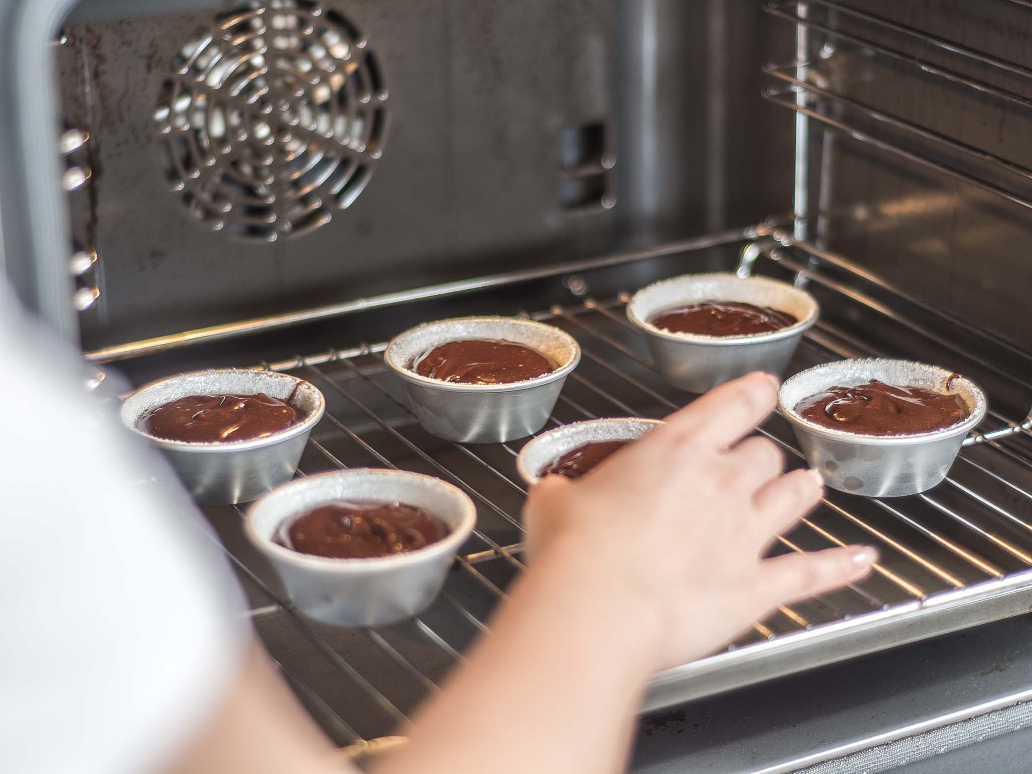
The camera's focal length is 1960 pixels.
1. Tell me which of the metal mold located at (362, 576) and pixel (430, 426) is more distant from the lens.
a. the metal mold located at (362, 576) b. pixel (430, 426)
b.
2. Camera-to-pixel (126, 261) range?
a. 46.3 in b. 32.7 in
b.
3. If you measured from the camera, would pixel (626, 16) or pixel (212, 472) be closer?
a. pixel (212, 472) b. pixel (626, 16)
a.
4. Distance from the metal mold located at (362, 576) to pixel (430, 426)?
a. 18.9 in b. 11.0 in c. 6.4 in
c.
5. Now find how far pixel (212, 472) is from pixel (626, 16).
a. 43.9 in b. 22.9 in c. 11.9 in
c.
